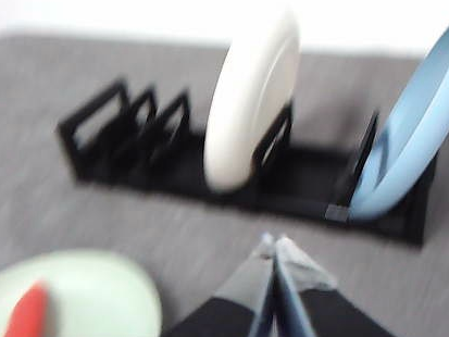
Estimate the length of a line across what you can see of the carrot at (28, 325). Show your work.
True span ~ 3.2 cm
Endpoints: (10, 317), (45, 332)
Span in pixels = sqrt((45 - 10)**2 + (332 - 317)**2) = 38 px
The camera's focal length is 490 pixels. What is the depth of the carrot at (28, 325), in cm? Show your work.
Depth = focal length * true span / span in pixels = 490 * 3.2 / 38 = 41.3 cm
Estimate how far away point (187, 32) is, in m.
0.90
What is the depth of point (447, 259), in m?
0.44
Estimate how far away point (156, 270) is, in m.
0.46
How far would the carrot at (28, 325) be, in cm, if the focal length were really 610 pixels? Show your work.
Depth = focal length * true span / span in pixels = 610 * 3.2 / 38 = 51.4 cm
